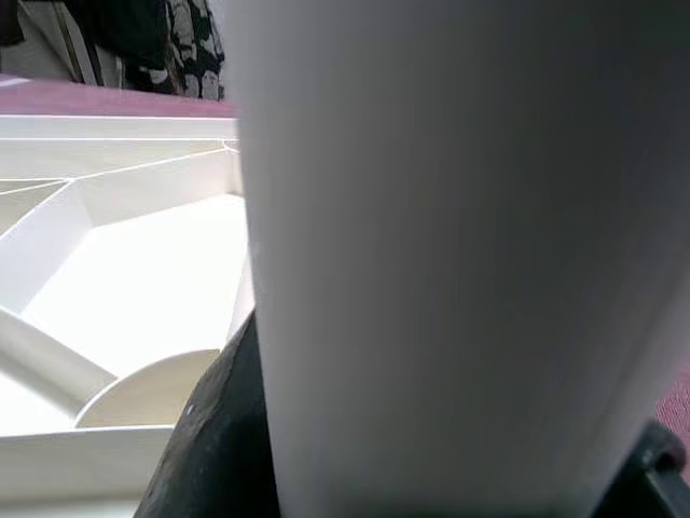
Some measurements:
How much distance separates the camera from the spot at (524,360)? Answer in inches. roughly 1.9 inches
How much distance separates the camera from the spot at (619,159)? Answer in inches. roughly 1.5 inches
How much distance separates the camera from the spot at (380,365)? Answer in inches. roughly 2.0 inches
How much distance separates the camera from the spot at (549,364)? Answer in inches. roughly 1.9 inches
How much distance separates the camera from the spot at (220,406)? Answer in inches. roughly 2.4 inches
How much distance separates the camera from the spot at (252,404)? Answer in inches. roughly 2.4 inches
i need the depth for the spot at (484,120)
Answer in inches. roughly 1.5 inches
